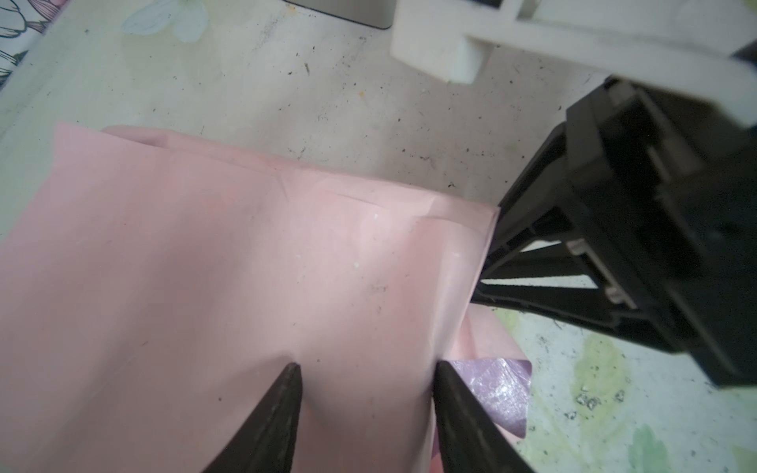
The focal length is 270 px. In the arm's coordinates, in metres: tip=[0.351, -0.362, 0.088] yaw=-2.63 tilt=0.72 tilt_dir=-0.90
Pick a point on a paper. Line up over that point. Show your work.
Paper: at (229, 262)
Where the gripper would land: (367, 381)
Gap right in the image ≈ -0.058 m
Gap up in the image ≈ 0.040 m
Image right, in the arm's axes = (cos(yaw), sin(yaw)) = (cos(-2.63), sin(-2.63)) = (-0.872, -0.490)
Image up, in the arm's axes = (-sin(yaw), cos(yaw)) = (0.490, -0.872)
Move = gap right × image right + gap up × image up = -0.058 × (-0.872, -0.490) + 0.040 × (0.490, -0.872) = (0.070, -0.006) m
Target = tip + move = (0.351, -0.362) + (0.070, -0.006) = (0.421, -0.368) m
Distance to move = √(0.070² + (-0.006)²) = 0.070 m
Lined up before the move (within 0.02 m)? 0.070 ≥ 0.02, so no
